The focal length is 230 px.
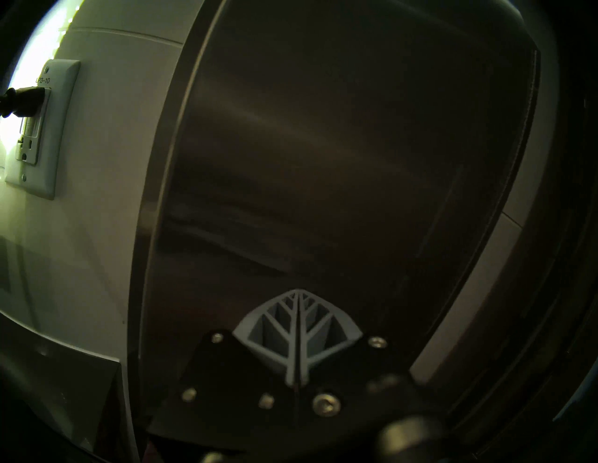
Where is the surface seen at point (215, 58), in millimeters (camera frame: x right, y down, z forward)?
(-63, -133, 157)

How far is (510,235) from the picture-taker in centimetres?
32.9

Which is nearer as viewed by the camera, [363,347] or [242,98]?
[363,347]

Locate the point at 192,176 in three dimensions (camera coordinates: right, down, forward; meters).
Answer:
(-0.089, -0.046, 0.186)

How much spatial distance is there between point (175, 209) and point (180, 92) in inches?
3.74

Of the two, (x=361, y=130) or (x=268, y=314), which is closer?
(x=268, y=314)

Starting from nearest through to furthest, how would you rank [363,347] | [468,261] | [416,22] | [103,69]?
1. [363,347]
2. [103,69]
3. [416,22]
4. [468,261]

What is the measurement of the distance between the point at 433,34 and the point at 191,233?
1.043 feet

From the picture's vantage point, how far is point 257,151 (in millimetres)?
194

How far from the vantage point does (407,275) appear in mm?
293

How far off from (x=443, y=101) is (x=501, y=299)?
404mm

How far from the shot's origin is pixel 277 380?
0.063 metres

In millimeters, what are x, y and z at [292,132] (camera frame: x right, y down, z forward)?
(-4, -86, 195)

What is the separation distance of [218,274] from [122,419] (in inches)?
11.29

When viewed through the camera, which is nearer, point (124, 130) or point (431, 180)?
point (124, 130)

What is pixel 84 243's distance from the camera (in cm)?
17.7

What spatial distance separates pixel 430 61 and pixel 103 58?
303 mm

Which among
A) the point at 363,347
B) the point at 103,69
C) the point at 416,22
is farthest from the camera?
the point at 416,22

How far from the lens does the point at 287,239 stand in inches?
9.09

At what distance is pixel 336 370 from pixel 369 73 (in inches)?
9.18

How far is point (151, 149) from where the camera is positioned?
0.545 feet

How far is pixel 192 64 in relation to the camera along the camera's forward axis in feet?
0.500

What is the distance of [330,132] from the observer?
20.4 cm
